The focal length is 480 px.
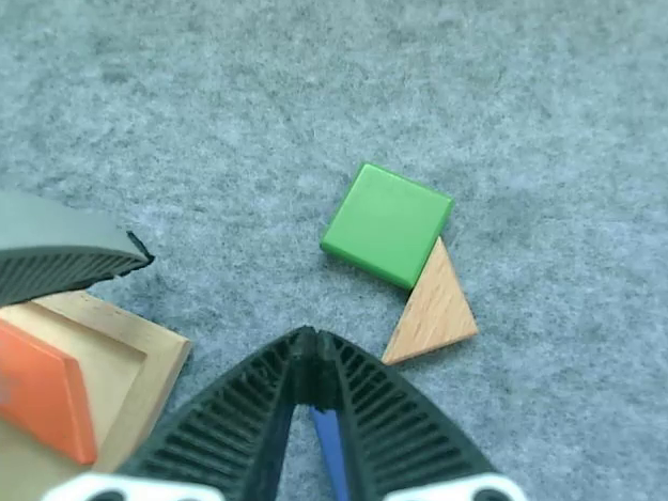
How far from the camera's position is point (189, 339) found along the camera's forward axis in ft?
0.559

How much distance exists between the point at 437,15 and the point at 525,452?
6.61 inches

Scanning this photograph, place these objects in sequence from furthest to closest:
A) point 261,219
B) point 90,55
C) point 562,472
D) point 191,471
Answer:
point 90,55
point 261,219
point 562,472
point 191,471

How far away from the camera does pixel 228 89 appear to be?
7.69 inches

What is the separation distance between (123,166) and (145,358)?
0.247 ft

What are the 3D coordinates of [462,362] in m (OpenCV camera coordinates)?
(0.043, 0.038, 0.161)

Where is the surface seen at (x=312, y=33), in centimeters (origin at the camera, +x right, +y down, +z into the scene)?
(-0.9, -8.9, 19.9)

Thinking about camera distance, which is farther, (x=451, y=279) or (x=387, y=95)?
(x=387, y=95)

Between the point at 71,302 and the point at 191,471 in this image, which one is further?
the point at 71,302

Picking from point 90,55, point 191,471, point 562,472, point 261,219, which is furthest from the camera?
point 90,55

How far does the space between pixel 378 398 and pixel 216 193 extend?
4.43 inches

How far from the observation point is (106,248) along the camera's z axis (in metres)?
0.127

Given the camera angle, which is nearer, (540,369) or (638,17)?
(540,369)

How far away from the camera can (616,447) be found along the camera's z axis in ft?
0.495

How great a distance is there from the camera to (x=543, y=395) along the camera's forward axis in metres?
0.156

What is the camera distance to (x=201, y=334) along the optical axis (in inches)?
6.71

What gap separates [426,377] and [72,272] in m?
0.111

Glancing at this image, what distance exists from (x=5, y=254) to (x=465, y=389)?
0.133 meters

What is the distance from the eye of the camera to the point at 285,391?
0.106 meters

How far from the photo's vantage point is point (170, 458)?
82mm

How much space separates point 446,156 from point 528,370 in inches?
3.21

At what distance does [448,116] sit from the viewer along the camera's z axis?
185 mm

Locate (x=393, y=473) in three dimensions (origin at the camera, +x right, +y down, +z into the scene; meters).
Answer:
(0.010, 0.037, 0.080)
